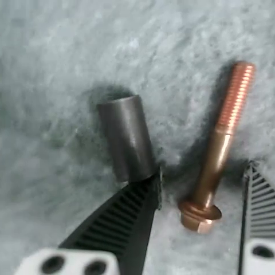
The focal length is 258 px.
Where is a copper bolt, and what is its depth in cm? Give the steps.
Location: (222, 144)
Endpoints: (195, 231), (234, 65)
Span in the image = √((234 − 195)² + (231 − 65)²) = 171 px
Real span ≈ 7.4 cm
Distance = focal length × real span / span in the image = 258 × 7.4 / 171 = 11.2 cm
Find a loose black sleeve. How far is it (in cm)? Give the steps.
Location: (127, 138)
Endpoints: (117, 99), (137, 180)
Span in the image = √((137 − 117)² + (180 − 99)²) = 83 px
Real span ≈ 3.5 cm
Distance = focal length × real span / span in the image = 258 × 3.5 / 83 = 10.9 cm
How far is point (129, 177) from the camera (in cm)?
11.0
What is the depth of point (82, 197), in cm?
12.6
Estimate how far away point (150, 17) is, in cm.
10.3
